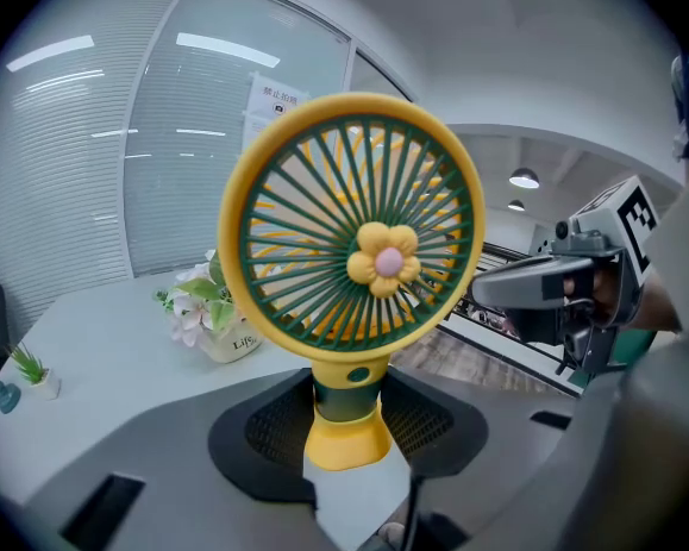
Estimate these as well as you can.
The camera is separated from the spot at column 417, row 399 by 2.3 inches.
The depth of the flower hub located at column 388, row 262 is 2.2 inches.
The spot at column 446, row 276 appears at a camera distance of 2.5 inches.
